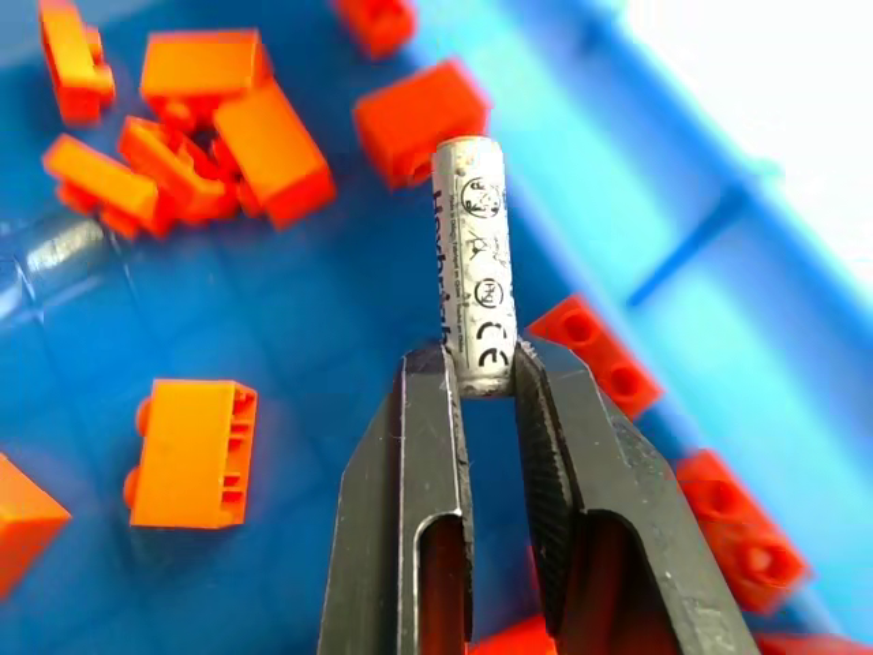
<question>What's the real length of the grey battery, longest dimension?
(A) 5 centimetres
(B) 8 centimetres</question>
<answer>A</answer>
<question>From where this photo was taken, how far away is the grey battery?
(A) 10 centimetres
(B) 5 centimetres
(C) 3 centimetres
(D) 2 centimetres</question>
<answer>A</answer>
